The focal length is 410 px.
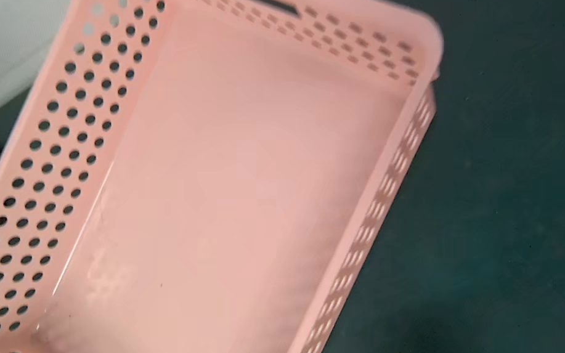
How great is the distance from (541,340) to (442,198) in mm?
93

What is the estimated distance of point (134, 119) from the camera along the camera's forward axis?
1.234 ft

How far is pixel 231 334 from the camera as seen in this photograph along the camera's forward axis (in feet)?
0.98

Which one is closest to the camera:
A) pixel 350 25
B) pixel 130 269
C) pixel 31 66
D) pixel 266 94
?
pixel 350 25

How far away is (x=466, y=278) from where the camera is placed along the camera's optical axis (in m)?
0.24

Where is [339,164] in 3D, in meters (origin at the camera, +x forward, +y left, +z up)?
(0.290, -0.042, 0.008)

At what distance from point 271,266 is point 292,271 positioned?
17mm

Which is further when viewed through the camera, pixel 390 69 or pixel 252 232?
pixel 252 232

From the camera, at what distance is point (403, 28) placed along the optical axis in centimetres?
20.4

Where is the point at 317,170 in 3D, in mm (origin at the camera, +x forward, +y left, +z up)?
(296, -27, 4)

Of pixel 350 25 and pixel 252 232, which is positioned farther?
pixel 252 232

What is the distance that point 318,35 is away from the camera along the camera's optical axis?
27.5 cm

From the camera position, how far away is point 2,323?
0.35 m

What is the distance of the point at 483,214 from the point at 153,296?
0.826ft

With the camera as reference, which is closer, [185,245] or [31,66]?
[185,245]

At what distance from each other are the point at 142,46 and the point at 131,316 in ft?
0.69

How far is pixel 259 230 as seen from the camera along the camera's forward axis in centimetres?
30.7

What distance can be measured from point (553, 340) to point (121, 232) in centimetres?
32.4

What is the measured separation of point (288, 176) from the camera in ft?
1.00

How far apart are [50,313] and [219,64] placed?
0.26 meters

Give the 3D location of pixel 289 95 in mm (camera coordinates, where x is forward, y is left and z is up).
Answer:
(316, -7, 57)

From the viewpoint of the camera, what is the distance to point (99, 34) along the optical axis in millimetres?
329

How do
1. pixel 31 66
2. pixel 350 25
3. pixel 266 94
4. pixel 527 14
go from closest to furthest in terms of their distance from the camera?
pixel 350 25 → pixel 527 14 → pixel 266 94 → pixel 31 66
